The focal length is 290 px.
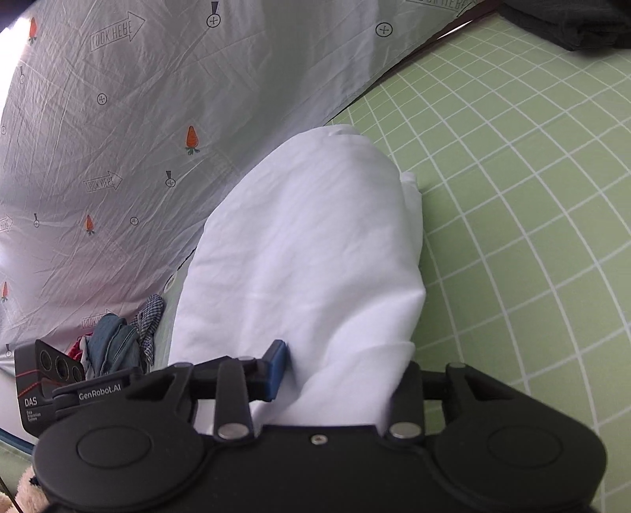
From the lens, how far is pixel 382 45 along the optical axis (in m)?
0.373

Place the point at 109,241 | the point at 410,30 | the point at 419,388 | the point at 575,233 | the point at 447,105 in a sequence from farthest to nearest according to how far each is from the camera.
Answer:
the point at 109,241, the point at 410,30, the point at 447,105, the point at 575,233, the point at 419,388

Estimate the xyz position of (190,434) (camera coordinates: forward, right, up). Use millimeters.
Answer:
(51, -28, -34)

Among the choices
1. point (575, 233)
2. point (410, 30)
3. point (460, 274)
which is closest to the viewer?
point (575, 233)

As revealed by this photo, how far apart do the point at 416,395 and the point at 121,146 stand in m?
0.734

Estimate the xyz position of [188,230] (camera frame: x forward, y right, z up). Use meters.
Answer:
(0.732, -0.360, 0.120)

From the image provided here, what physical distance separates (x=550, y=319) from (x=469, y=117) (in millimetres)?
227

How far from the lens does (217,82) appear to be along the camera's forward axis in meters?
0.442

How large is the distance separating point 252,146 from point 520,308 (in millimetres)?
576

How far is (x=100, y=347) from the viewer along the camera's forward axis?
57.9 cm

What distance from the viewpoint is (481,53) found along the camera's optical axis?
278 mm

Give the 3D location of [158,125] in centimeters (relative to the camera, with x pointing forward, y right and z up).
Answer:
(49.6, -34.6, 31.6)

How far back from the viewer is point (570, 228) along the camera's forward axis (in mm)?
146

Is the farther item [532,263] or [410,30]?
[410,30]

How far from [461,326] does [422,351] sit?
0.032 metres

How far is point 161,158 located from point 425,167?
0.579 meters

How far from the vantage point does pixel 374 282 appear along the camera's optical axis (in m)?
0.118

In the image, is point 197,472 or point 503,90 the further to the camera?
point 503,90

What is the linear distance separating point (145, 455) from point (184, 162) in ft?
2.220

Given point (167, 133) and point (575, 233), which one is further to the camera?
point (167, 133)

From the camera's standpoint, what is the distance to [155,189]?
2.078 ft

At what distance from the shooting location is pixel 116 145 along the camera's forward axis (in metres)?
0.509

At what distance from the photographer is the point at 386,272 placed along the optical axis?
0.118m
